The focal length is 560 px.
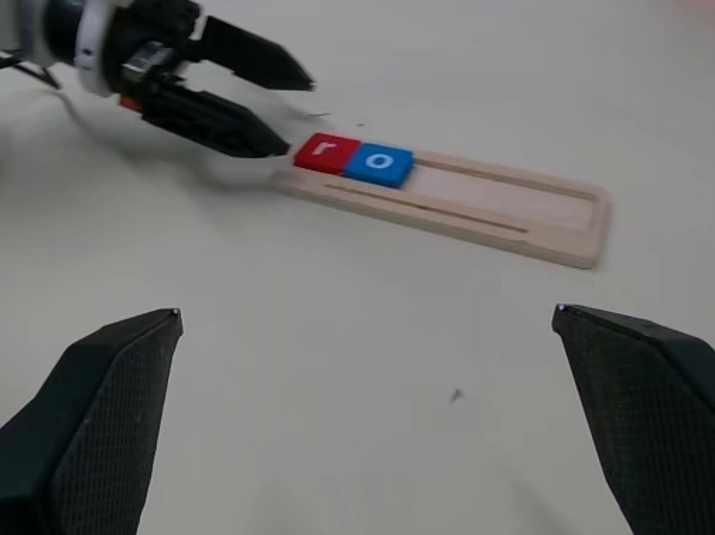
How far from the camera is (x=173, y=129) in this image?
0.29 m

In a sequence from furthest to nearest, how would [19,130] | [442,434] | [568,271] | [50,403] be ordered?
[19,130]
[568,271]
[442,434]
[50,403]

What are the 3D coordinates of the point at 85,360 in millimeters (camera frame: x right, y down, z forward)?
(-36, 12, 70)

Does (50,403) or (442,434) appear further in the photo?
(442,434)

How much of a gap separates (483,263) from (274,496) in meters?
0.14

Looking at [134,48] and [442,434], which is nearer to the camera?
[442,434]

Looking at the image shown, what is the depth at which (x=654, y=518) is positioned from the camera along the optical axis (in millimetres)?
76

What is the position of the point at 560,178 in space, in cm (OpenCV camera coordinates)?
(10.6, -4.7, 30.2)

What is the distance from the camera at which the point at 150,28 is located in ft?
0.92

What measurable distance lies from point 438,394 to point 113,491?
154 mm

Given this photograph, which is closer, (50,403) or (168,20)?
(50,403)

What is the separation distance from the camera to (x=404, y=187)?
30.1 cm

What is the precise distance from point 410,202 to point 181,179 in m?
0.13

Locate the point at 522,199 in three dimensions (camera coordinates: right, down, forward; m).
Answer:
(0.085, -0.035, 0.296)

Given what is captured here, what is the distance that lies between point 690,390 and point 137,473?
0.07 metres

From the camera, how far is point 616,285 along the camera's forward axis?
252 mm

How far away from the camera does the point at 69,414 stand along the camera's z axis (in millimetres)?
61

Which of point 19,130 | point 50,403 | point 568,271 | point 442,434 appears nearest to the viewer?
point 50,403

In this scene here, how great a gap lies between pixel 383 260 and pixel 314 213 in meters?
0.05

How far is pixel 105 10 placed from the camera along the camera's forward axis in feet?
0.88

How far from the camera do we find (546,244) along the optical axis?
26.5 centimetres

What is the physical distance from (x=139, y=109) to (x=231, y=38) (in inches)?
3.10

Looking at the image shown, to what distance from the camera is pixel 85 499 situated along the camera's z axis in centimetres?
6.0
